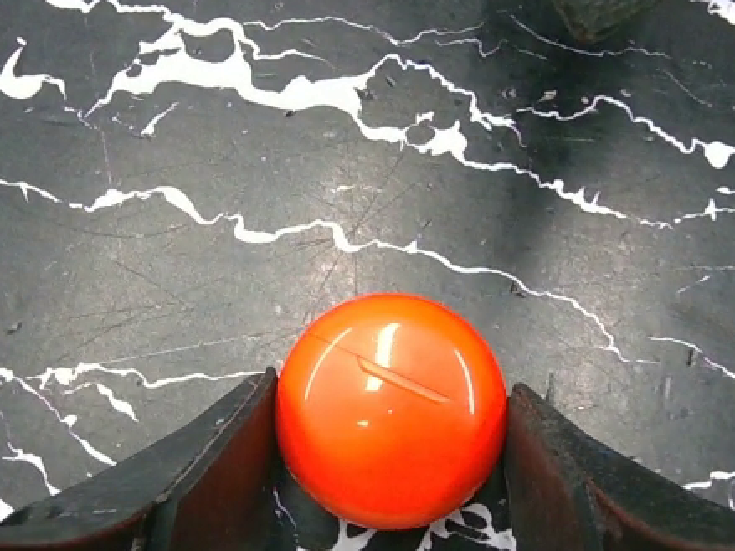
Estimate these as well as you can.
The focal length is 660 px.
round glossy red charging case (x, y)	column 390, row 409
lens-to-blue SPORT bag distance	no blue SPORT bag in view
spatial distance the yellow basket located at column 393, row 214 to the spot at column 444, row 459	not in frame
